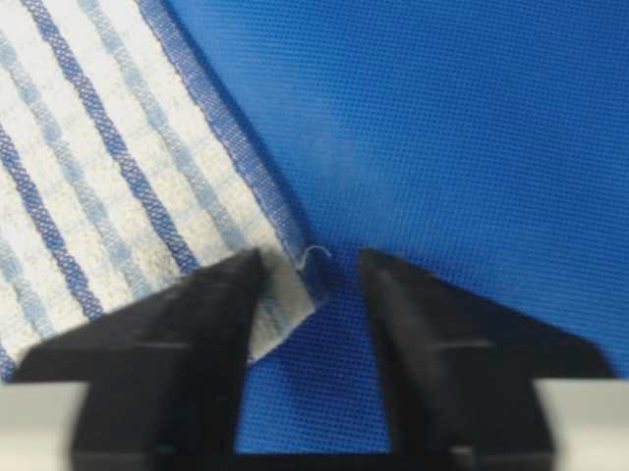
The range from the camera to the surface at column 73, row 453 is 78mm.
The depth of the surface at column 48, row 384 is 78mm.
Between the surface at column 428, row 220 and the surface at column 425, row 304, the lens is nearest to the surface at column 425, row 304.
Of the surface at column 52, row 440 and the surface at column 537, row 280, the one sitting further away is the surface at column 537, row 280.
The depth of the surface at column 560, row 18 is 180mm.
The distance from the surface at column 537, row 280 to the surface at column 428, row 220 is 32mm.
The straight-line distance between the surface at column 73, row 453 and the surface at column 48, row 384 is 9mm.
